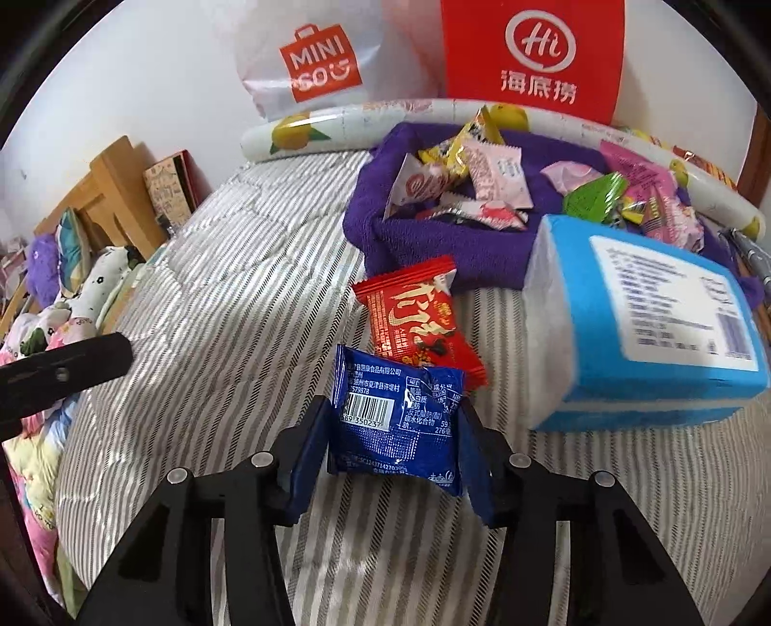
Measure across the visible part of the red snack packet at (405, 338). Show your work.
Physical size ≈ 3.8 cm
Opposite edges: (375, 348), (456, 323)
Size in the image = √((456 − 375)² + (348 − 323)²) = 85 px
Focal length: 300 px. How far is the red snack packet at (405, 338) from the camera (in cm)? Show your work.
Distance from the camera = focal length × physical size / size in the image = 300 × 3.8 / 85 = 13.4 cm
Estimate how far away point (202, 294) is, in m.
0.196
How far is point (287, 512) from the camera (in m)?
0.062
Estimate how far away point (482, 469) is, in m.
0.074
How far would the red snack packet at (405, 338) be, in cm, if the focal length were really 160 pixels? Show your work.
Distance from the camera = focal length × physical size / size in the image = 160 × 3.8 / 85 = 7.2 cm
